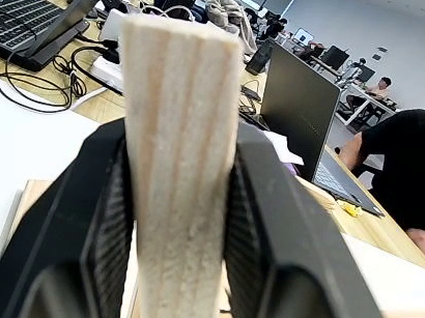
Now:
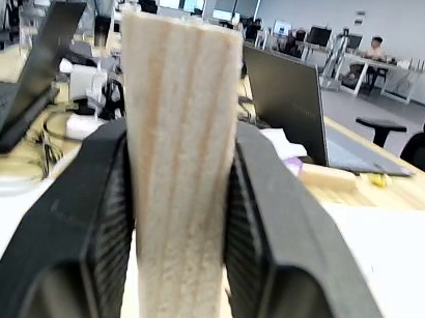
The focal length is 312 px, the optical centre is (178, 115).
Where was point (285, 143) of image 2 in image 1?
[285, 150]
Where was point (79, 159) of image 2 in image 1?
on the gripper
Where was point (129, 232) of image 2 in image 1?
on the gripper
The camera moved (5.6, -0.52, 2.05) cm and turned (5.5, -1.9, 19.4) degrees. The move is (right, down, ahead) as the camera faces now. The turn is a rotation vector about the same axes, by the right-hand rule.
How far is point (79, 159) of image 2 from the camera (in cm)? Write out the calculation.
Same point in image 1: it moves with the camera, so can't triangulate
Depth by eye ≈ 7.3 cm
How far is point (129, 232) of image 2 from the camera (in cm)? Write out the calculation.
Same point in image 1: it moves with the camera, so can't triangulate
Depth by eye ≈ 7.6 cm
